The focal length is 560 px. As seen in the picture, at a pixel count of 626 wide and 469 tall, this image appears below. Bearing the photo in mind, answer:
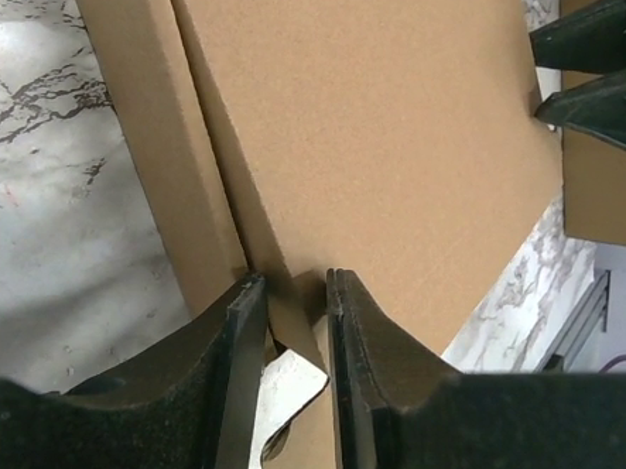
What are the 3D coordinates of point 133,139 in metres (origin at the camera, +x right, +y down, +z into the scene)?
(-0.048, -0.026, 0.148)

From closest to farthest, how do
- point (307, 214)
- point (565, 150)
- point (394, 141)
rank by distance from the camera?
point (307, 214), point (394, 141), point (565, 150)

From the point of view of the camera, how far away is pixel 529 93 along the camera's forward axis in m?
0.248

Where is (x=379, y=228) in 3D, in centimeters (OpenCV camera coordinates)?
(2.0, -0.2, 16.5)

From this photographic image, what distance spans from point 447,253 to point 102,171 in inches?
4.55

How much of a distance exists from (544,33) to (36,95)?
0.749ft

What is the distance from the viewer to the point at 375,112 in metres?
0.163

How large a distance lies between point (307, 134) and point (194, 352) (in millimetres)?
72

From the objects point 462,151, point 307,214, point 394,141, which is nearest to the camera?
point 307,214

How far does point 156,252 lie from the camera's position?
0.543 ft

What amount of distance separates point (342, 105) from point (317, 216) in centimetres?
3.3

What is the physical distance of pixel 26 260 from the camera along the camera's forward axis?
13.6 centimetres

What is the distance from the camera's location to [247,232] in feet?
0.464

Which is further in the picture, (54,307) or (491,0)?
(491,0)

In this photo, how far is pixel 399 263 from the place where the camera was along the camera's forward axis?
0.172 m

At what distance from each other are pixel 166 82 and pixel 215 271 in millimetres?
52

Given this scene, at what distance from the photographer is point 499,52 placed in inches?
8.78

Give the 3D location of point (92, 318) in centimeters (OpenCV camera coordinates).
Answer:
(-6.0, 2.3, 15.2)

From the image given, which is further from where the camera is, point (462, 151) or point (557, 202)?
point (557, 202)

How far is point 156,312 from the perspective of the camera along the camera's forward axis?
169mm

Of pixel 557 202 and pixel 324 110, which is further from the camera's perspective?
pixel 557 202

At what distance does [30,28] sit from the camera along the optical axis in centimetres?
12.7

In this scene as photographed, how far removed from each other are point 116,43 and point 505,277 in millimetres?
359
